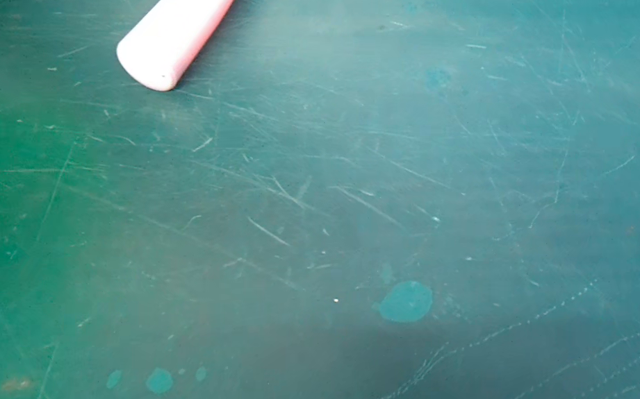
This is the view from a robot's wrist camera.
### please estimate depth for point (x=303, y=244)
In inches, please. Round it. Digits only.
8

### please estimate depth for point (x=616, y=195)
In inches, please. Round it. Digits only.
7

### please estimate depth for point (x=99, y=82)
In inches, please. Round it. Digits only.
10

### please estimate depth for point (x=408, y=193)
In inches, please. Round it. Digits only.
8

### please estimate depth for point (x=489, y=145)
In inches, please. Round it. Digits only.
8

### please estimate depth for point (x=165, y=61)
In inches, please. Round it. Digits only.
9

